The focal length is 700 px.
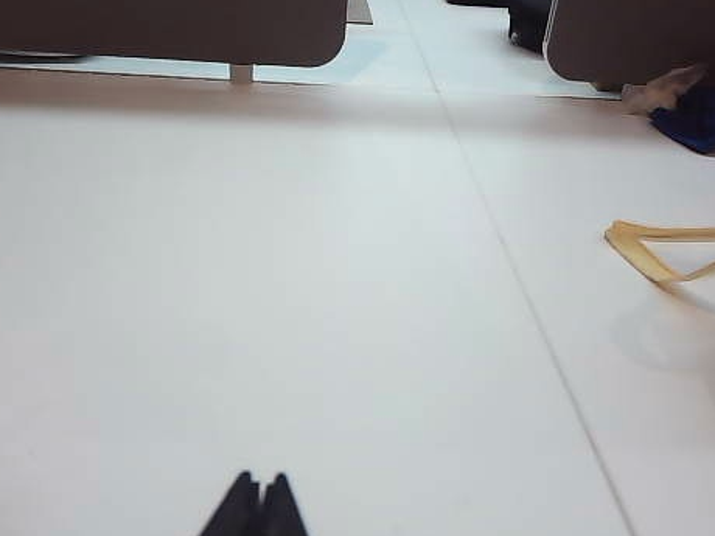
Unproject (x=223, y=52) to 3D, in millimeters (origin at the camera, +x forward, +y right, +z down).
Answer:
(672, -130, -210)

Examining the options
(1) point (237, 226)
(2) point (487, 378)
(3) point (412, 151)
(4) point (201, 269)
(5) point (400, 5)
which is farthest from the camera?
(5) point (400, 5)

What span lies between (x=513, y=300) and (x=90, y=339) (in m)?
0.23

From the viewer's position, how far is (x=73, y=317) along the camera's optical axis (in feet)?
1.21

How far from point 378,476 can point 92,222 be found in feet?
0.85

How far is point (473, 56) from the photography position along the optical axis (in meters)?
0.84

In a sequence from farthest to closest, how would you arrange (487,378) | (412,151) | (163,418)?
(412,151) > (487,378) > (163,418)

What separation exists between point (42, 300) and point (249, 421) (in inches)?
5.68

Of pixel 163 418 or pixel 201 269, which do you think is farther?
pixel 201 269

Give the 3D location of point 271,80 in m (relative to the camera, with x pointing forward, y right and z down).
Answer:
(0.717, -0.089, -0.194)

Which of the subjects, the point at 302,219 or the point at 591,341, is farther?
the point at 302,219

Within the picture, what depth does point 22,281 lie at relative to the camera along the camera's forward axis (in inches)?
15.31

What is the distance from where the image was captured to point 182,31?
25.94 inches

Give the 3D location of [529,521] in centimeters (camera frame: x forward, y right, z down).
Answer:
(28.6, 6.7, 9.9)

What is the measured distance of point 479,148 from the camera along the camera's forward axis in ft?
1.98

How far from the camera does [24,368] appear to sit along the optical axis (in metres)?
0.33

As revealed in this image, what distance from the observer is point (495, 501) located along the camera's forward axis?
0.959 ft

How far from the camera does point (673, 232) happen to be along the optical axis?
0.50 m

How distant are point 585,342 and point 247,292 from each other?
0.608 ft

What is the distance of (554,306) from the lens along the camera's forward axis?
411mm

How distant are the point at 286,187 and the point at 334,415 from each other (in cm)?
23.1

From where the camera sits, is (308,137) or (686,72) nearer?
(308,137)

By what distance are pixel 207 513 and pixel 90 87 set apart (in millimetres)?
504
